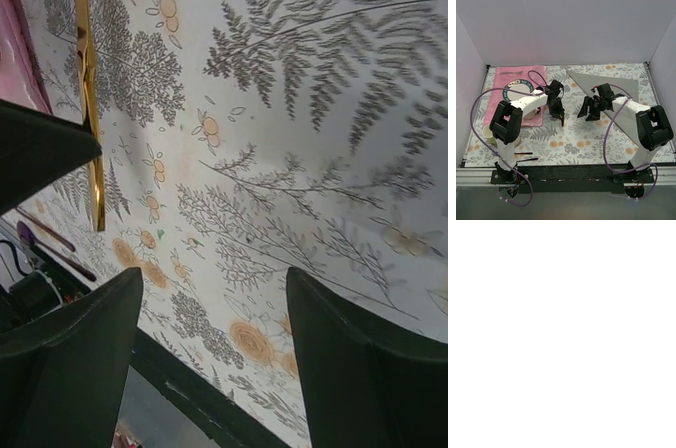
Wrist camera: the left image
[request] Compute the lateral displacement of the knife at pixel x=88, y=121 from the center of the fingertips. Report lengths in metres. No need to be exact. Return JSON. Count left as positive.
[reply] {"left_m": 0.07}
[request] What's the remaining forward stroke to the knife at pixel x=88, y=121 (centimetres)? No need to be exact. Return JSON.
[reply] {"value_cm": 10}
